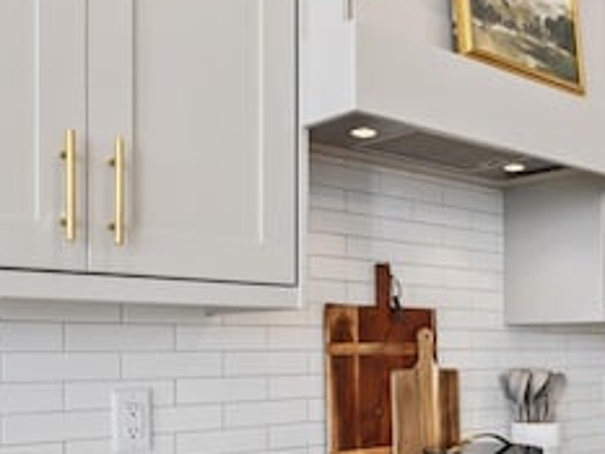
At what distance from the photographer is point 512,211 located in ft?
8.15

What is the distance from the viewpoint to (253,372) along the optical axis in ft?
6.32

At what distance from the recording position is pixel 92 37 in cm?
142

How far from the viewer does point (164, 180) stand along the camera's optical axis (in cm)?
147

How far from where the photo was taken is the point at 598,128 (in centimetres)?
198

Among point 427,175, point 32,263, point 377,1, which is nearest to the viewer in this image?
point 32,263

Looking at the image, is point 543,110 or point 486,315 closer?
point 543,110

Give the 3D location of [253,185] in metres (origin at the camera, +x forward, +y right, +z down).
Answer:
(1.58, -0.08, -0.07)

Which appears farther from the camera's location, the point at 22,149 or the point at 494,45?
the point at 494,45

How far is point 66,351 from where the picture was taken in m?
1.69

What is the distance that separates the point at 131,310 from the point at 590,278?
1194 millimetres

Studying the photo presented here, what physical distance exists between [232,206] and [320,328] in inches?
23.6

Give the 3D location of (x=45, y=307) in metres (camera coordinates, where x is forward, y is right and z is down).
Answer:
(1.67, -0.45, 0.15)

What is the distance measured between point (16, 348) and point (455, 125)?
0.89m

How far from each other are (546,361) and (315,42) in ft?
4.46

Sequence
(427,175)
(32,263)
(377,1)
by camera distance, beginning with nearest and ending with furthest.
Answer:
(32,263) → (377,1) → (427,175)

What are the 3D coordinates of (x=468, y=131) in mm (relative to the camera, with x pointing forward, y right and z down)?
(1731, 323, -183)

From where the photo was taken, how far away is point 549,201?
7.86 ft

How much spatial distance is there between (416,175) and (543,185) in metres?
0.37

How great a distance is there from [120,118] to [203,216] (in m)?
0.20

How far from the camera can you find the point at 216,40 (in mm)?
1568

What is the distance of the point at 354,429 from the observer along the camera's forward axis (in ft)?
6.72

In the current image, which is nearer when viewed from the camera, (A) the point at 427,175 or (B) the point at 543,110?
(B) the point at 543,110
